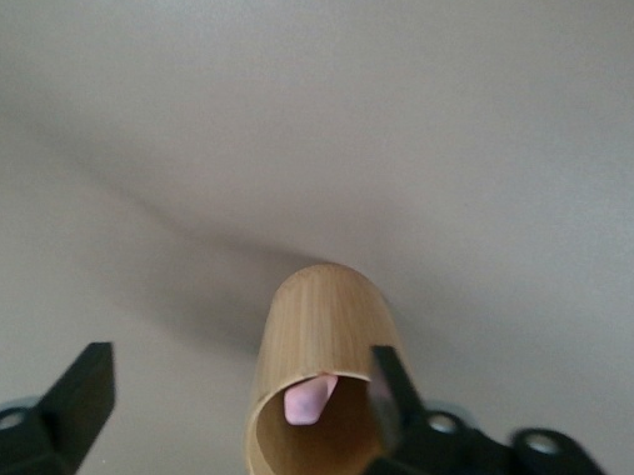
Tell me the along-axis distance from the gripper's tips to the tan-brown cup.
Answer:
7.5 cm
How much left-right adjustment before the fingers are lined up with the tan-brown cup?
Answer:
3.6 cm to the right
